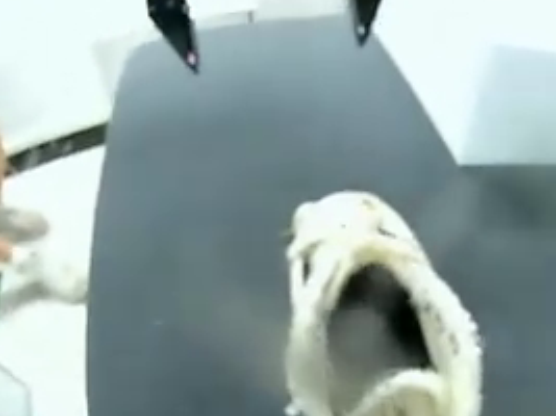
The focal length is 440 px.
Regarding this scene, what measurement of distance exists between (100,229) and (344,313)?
23.4cm

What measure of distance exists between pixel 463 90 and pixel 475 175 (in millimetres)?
87

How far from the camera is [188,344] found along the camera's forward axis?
0.300 metres

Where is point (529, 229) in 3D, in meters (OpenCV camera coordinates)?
(0.225, 0.011, 0.355)

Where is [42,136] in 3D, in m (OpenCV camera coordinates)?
(-1.001, -0.355, 1.674)

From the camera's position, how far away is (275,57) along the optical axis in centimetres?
58.2

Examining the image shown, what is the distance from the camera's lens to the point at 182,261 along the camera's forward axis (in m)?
0.352

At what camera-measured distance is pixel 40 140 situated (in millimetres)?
1685

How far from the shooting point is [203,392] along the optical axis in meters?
0.274

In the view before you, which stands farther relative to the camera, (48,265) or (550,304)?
(48,265)

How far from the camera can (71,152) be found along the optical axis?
1.717 meters

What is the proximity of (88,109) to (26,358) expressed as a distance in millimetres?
974

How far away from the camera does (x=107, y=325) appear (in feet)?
1.041

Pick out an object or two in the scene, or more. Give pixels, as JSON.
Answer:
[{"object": "sneaker", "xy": [384, 390]}]

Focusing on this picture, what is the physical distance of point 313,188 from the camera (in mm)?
398

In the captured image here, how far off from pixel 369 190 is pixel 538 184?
180 millimetres

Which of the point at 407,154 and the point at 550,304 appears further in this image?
the point at 407,154

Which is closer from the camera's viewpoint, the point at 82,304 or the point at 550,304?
the point at 550,304
